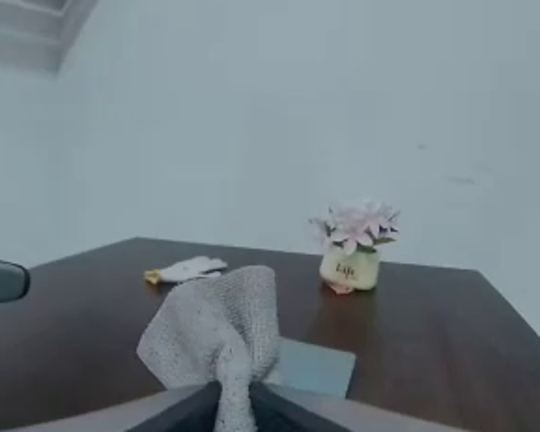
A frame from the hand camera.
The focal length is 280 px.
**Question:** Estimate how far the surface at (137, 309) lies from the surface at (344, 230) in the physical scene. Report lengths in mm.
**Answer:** 420 mm

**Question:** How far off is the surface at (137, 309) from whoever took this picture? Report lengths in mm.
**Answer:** 473 mm

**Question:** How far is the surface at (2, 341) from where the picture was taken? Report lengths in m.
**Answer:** 0.314 m

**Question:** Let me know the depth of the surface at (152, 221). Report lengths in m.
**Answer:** 1.093 m

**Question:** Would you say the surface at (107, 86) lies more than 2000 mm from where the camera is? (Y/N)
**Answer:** N

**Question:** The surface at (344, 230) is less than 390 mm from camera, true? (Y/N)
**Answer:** N

